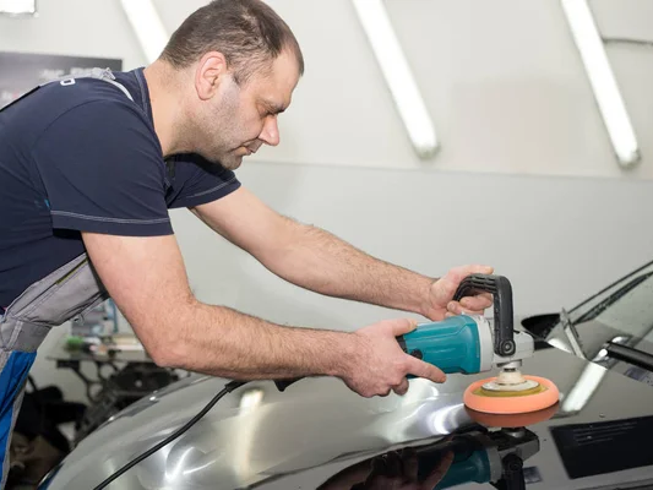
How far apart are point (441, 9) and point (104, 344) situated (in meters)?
2.44

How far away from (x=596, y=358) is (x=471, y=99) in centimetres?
273

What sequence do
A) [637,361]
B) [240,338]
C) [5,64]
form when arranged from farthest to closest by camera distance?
[5,64], [637,361], [240,338]

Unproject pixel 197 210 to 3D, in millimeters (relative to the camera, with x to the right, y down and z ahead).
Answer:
(-350, -95, 2200)

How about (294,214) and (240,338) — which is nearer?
(240,338)

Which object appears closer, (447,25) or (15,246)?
(15,246)

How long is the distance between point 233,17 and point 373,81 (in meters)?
2.71

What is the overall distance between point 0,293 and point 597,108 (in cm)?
376

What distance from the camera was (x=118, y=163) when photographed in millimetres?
1434

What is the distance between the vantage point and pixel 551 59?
4.47 m

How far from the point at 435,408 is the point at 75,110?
919 millimetres

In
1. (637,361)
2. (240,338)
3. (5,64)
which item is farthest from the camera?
(5,64)

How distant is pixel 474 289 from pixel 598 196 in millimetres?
2992

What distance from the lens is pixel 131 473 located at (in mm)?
1612

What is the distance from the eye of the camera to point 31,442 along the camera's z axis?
139 inches

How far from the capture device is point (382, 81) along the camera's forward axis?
14.2 ft

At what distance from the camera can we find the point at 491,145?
4490 mm

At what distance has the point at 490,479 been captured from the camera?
133 cm

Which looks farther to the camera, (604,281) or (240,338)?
(604,281)

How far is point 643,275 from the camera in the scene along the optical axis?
2263mm

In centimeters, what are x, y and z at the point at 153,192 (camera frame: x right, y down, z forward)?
(-32, -10, 149)

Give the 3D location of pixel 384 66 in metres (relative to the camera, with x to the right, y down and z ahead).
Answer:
(0.30, -0.94, 4.29)

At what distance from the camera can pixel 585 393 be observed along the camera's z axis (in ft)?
5.43
